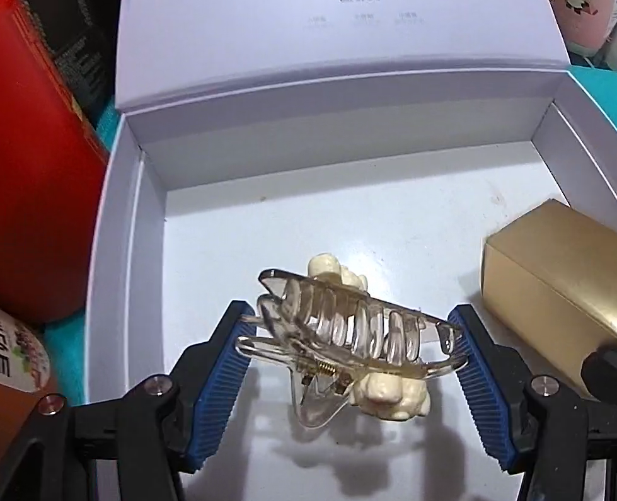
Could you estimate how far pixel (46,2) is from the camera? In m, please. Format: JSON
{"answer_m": 0.137}
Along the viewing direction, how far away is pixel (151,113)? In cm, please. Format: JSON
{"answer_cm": 14.4}
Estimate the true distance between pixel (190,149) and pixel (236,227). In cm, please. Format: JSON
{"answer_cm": 4.2}
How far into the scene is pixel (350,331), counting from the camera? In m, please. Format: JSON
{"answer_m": 0.087}
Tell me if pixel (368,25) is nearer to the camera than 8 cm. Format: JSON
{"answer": false}
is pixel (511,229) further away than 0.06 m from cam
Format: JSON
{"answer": true}
